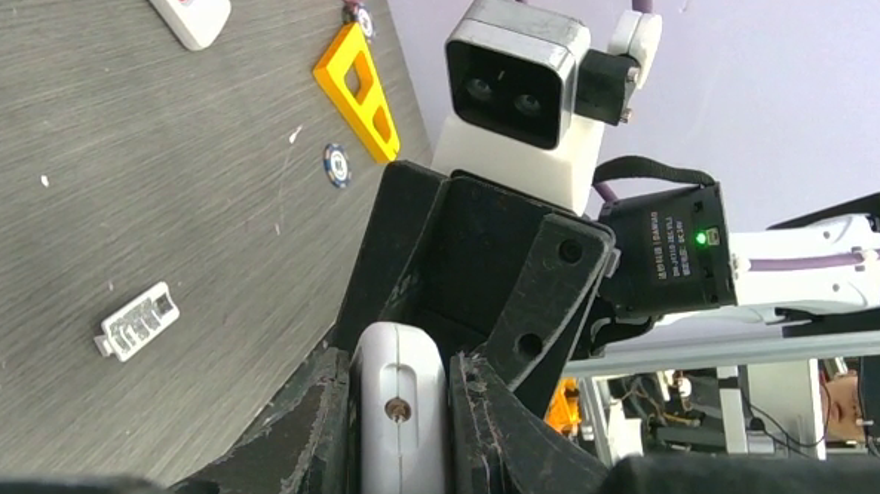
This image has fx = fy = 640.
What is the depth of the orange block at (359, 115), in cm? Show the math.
True span ≈ 12.1 cm
Edge pixels: (333, 40), (376, 160)
Span in pixels = √((376 - 333)² + (160 - 40)²) = 127 px
Depth = focal length × true span / span in pixels = 640 × 12.1 / 127 = 61.0 cm
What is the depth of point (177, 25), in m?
0.403
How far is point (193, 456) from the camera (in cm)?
37.9
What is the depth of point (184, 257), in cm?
39.4
